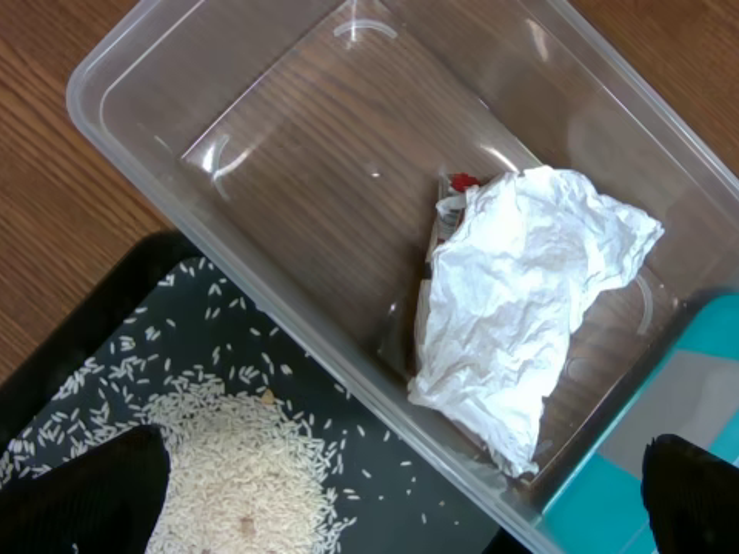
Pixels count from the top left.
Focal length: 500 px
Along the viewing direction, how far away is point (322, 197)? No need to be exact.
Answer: Around 12 inches.
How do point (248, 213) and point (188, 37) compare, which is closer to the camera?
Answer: Point (188, 37).
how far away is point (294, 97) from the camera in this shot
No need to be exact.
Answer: Around 12 inches.
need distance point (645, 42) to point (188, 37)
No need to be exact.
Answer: Around 11 inches.
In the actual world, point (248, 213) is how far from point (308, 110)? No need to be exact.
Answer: Around 3 inches.
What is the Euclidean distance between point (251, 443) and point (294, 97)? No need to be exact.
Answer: Around 8 inches.
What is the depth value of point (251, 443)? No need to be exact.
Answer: Around 11 inches.
